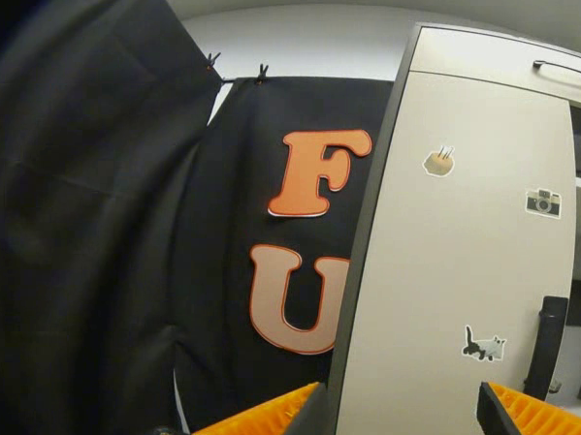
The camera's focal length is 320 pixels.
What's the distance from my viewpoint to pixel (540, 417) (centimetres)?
6.5 cm

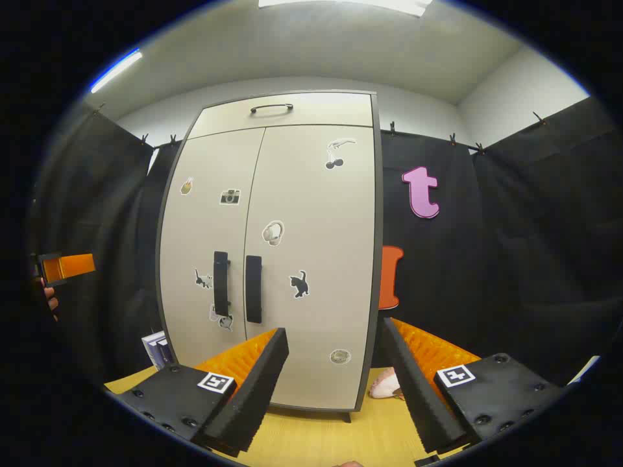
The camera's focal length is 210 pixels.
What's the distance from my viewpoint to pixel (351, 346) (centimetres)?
35.9 cm

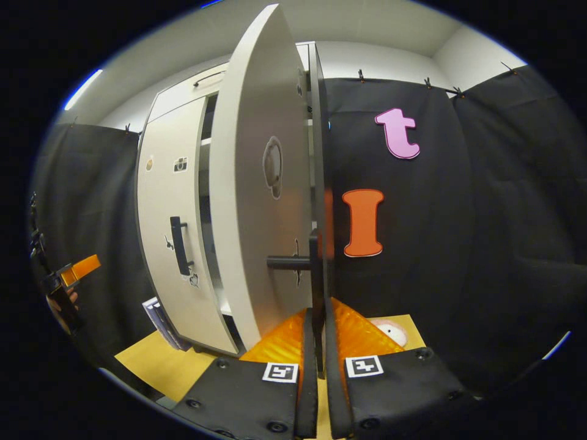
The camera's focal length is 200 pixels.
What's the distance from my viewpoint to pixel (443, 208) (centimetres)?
65.5 cm

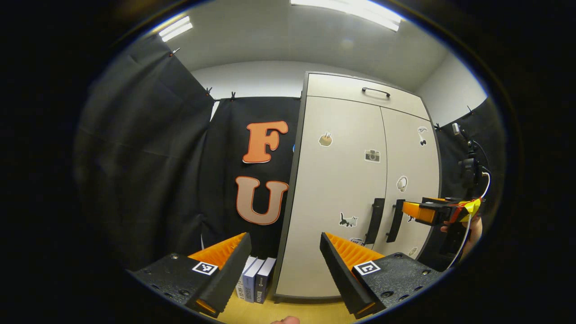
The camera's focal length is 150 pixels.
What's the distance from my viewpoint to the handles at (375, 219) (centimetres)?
29.0 cm

